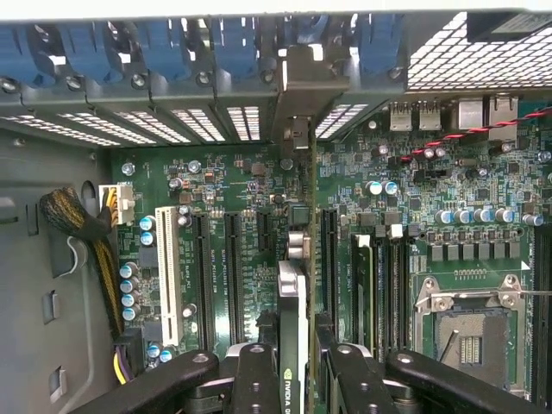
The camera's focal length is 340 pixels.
the spot at pixel (497, 349) z distance from camera: 9.0 inches
the green board at (431, 198) camera range: 8.8 inches
point-to-point distance the spot at pixel (257, 159)–the green board at (431, 198): 4.6 inches
the spot at pixel (497, 349) distance from the spot at pixel (41, 172): 11.5 inches
